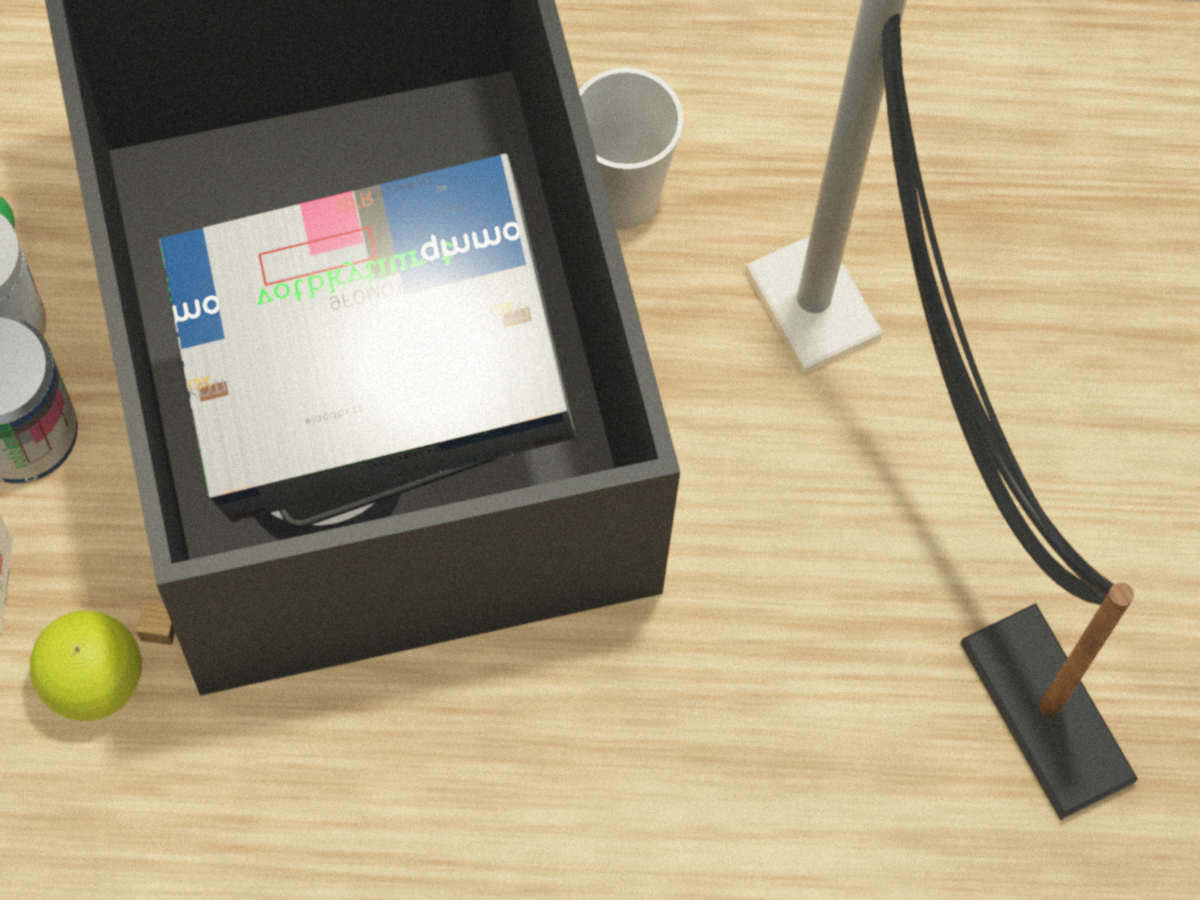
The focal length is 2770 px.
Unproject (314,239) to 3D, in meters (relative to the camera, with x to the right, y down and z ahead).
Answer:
(-0.170, -0.125, 1.650)

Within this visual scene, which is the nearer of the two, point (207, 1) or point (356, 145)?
point (207, 1)

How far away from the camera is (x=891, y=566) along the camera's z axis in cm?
178.5

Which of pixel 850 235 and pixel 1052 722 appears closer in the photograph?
pixel 1052 722

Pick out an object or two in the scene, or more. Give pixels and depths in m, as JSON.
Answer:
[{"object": "cup", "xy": [632, 135], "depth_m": 1.849}, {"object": "box", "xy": [365, 339], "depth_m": 1.630}]

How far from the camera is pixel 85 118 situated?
1647 mm

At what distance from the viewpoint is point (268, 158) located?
187.7cm

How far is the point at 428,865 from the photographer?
170.7 centimetres

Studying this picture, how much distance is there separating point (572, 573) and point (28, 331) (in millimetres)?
368

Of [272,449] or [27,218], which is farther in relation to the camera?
[27,218]

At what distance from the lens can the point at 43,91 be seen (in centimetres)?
189.4

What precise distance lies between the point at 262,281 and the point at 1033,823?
581 millimetres

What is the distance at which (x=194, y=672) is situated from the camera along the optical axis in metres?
1.696

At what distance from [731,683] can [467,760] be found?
6.84 inches

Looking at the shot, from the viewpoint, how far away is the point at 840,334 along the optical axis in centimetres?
182.7

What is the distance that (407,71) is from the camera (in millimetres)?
1872

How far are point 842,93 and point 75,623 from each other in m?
0.566

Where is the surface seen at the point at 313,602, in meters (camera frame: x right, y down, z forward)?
(-0.168, 0.090, 1.628)
